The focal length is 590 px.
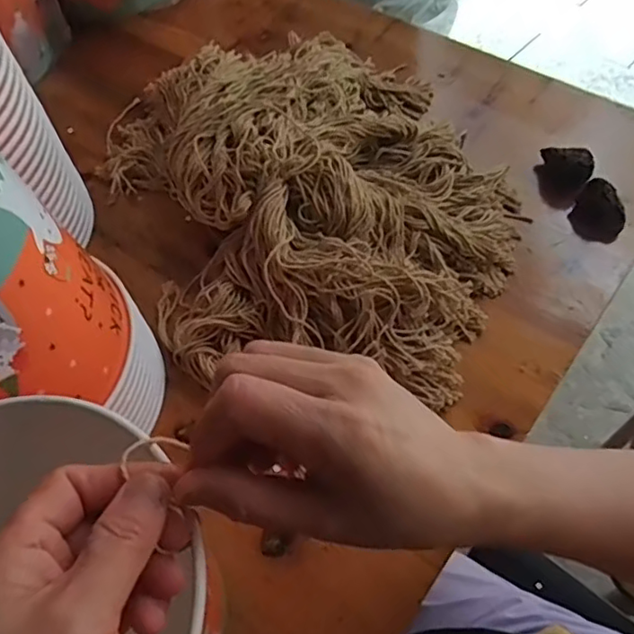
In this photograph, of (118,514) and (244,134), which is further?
(244,134)

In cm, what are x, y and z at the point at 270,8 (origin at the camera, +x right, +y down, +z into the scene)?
(-4.9, -32.7, 62.1)

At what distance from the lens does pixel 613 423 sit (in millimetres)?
1072

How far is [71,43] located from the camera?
0.601 meters

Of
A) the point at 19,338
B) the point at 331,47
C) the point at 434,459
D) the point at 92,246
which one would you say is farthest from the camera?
the point at 331,47

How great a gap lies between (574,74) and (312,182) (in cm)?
160.1

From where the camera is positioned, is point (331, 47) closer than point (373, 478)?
No

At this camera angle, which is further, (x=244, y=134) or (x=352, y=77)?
(x=352, y=77)

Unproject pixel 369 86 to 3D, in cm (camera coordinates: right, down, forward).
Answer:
(4.8, -20.8, 53.0)

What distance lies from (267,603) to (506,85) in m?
0.473

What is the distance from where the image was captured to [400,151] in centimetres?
47.3

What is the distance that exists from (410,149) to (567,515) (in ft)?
1.036

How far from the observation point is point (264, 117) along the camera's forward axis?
43.8cm

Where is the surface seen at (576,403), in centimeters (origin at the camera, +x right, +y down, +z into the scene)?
(48.5, 16.2, 109.2)

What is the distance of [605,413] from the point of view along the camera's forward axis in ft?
3.554

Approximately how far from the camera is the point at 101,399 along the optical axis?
1.073ft

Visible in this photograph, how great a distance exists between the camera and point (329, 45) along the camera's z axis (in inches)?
21.03

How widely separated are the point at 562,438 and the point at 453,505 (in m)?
0.946

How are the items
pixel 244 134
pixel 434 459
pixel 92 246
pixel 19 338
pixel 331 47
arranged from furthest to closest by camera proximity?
pixel 331 47
pixel 92 246
pixel 244 134
pixel 19 338
pixel 434 459

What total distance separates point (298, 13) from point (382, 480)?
1.806 ft

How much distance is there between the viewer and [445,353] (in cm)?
38.8

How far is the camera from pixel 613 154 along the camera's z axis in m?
0.484

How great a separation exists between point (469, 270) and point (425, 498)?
237 mm
